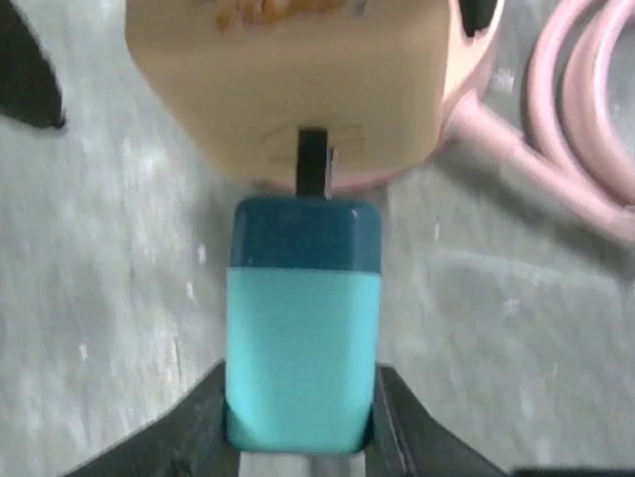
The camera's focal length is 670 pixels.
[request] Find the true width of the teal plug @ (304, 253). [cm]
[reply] 2.6 centimeters.
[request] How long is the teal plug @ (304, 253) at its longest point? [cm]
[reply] 4.4 centimeters.
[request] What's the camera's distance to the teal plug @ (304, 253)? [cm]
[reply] 11.5 centimeters.
